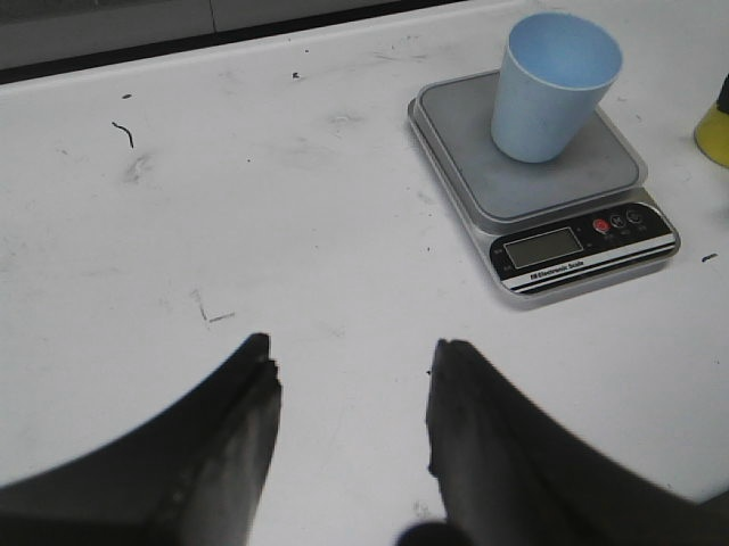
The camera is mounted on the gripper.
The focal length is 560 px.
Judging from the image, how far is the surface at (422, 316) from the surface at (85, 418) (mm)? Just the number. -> 218
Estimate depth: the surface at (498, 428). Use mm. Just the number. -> 86
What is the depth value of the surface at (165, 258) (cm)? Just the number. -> 39.8
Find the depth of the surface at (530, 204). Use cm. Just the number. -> 39.8
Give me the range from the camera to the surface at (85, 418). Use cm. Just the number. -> 33.6
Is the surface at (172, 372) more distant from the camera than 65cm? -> no
